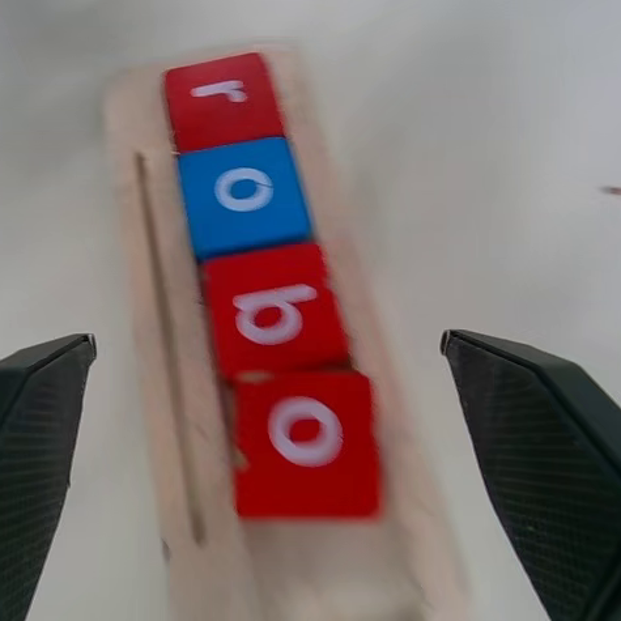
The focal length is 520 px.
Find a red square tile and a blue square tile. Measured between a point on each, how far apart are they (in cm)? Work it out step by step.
Red square tile: pixel (220, 101), depth ≈ 14.3 cm
Blue square tile: pixel (243, 195), depth ≈ 13.1 cm
Difference in the image plane ≈ 3.0 cm
Depth difference = 14.3 - 13.1 = 1.2 cm
Distance = √(difference in the image plane² + depth difference²) = √(3.0² + 1.2²) = 3.2 cm
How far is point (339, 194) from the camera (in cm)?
14.2
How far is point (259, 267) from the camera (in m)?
0.122
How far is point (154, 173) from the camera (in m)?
0.143
